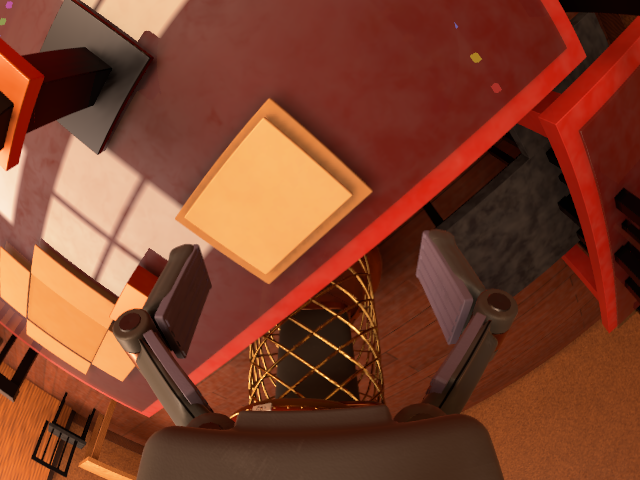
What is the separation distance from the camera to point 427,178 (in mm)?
415

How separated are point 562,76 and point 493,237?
545mm

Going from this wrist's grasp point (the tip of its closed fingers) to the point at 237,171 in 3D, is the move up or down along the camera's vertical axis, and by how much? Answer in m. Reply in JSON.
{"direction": "up", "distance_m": 0.094}

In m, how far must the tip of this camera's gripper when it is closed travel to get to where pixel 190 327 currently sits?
0.059

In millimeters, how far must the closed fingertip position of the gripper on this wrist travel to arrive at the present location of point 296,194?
268

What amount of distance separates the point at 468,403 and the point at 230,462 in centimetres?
307.9

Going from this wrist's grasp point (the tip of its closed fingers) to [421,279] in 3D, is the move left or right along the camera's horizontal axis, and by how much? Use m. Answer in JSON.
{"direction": "right", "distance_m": 0.049}

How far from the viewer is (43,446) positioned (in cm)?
189.4

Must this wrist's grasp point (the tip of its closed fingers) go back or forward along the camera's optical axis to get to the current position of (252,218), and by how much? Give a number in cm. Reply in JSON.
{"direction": "forward", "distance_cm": 27.5}

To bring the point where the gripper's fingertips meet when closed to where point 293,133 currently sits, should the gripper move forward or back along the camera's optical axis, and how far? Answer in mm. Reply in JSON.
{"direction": "forward", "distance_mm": 224}

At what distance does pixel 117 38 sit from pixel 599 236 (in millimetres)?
914

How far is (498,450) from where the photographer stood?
194.5cm

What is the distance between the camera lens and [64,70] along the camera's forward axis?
212 millimetres

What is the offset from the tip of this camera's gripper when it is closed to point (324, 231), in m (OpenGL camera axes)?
(0.010, 0.020, -0.302)

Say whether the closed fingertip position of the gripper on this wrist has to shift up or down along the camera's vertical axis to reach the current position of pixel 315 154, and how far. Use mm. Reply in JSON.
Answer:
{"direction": "up", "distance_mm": 114}

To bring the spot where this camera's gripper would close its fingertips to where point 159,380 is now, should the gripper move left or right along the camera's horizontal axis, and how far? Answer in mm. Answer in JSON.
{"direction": "left", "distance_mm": 44}

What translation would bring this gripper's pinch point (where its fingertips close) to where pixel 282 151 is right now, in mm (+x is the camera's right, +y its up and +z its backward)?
(-41, 114, -226)

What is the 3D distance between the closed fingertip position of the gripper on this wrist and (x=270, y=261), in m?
0.324

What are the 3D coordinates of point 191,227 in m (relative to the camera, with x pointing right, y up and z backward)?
(-0.186, 0.018, -0.426)

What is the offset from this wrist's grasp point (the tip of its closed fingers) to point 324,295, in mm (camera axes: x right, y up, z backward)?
(22, -213, -1098)
